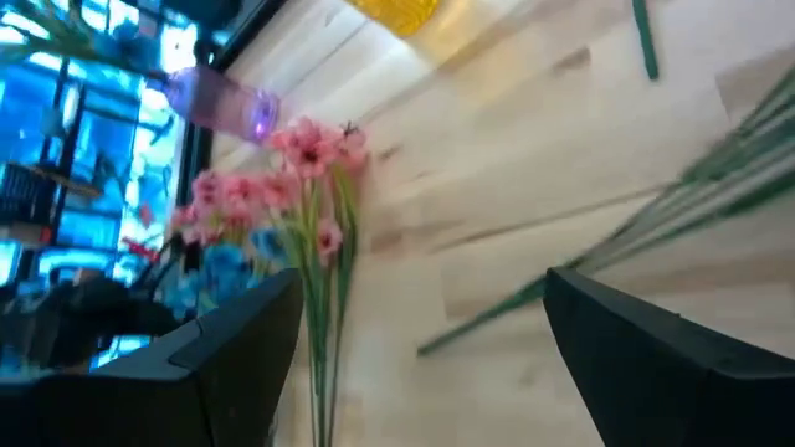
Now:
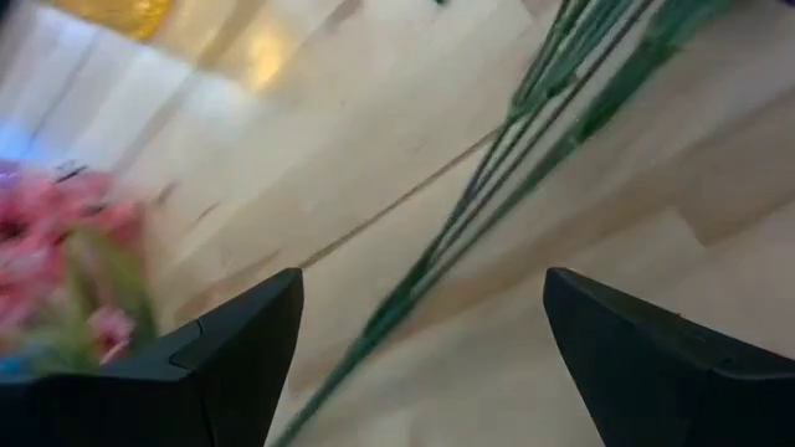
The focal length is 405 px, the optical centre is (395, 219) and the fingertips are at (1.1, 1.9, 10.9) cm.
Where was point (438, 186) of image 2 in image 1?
[605, 212]
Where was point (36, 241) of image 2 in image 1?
[323, 168]
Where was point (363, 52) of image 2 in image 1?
[577, 98]
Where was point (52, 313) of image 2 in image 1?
[300, 211]
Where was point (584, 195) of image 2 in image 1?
[716, 254]
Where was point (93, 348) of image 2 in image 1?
[318, 242]
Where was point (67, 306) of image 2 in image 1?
[311, 208]
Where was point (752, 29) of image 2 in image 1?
out of view
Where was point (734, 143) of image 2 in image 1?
out of view
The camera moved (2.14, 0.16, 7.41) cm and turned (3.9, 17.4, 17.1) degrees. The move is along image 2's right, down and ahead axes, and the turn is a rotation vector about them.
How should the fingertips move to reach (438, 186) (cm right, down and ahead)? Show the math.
Match in image 1: (605, 212)
Lens distortion: small, but the shift is too small to rely on once the turn is undone
Estimated depth ≈ 14.1 cm
Right of the camera = (x - centre x) * depth / focal length = (438 - 395) * 14.1 / 405 = 1.5 cm
Down from the camera = (y - centre y) * depth / focal length = (186 - 219) * 14.1 / 405 = -1.1 cm
From the fingertips = (right, down, depth) - fingertips = (1.5, -1.1, 14.1) - (1.1, 1.9, 10.9) = (0.4, -3.0, 3.2) cm
Between the fingers? no
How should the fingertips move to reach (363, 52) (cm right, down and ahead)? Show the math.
Match in image 1: (577, 98)
Lens distortion: small
With the camera's turn undone = (577, 98) rotated by (-3.9, -17.4, -17.1) degrees = (408, 108)
Parallax in y = 108 - 52 = 56 px
Pixels from centre = 108 - 219 = -111 px
Depth = (focal length * move down - pixels from centre * move ahead) / parallax = (405 * 0.16 - (-111) * 7.41) / 56 = (64.8 - (-822.51)) / 56 = 887.31 / 56 = 15.8 cm
Right of the camera = (x - centre x) * depth / focal length = (363 - 395) * 15.8 / 405 = -1.2 cm
Down from the camera = (y - centre y) * depth / focal length = (52 - 219) * 15.8 / 405 = -6.5 cm
From the fingertips = (right, down, depth) - fingertips = (-1.2, -6.5, 15.8) - (1.1, 1.9, 10.9) = (-2.3, -8.4, 4.9) cm
Between the fingers? no
